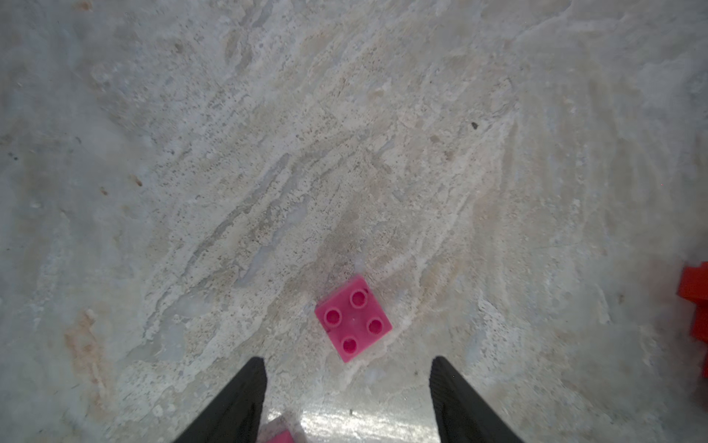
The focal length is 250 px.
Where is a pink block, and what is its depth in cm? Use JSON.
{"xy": [355, 322], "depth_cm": 13.3}
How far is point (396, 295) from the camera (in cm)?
15.4
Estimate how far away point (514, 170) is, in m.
0.16
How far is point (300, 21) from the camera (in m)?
0.16
